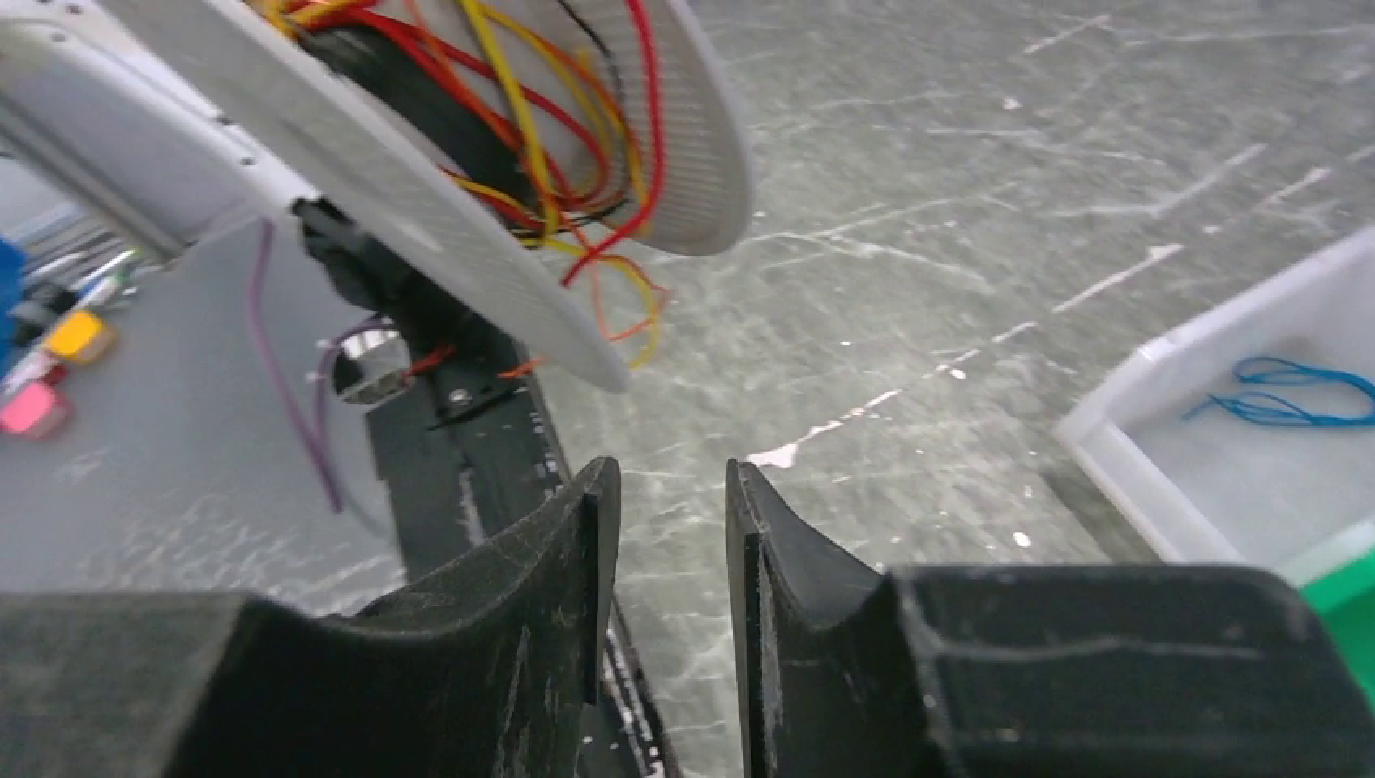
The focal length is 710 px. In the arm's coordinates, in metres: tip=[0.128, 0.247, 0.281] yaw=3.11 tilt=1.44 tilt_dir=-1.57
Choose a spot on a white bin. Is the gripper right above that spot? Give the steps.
White bin: at (1239, 493)
Where the gripper would land: (796, 689)
Gap right in the picture: about 0.246 m
Gap up in the picture: about 0.090 m
Picture right, in the arm's axes = (cos(yaw), sin(yaw)) = (cos(3.11), sin(3.11)) = (-1.000, 0.032)
Picture up, in the arm's axes = (-sin(yaw), cos(yaw)) = (-0.032, -1.000)
Move = gap right * picture right + gap up * picture up = 0.246 * (-1.000, 0.032) + 0.090 * (-0.032, -1.000) = (-0.249, -0.082) m
Target = tip + move = (0.128, 0.247) + (-0.249, -0.082) = (-0.121, 0.165) m
Length of the move = sqrt((-0.249)^2 + (-0.082)^2) = 0.262 m
Lined up (within 0.02 m)? 0.262 >= 0.02, so no
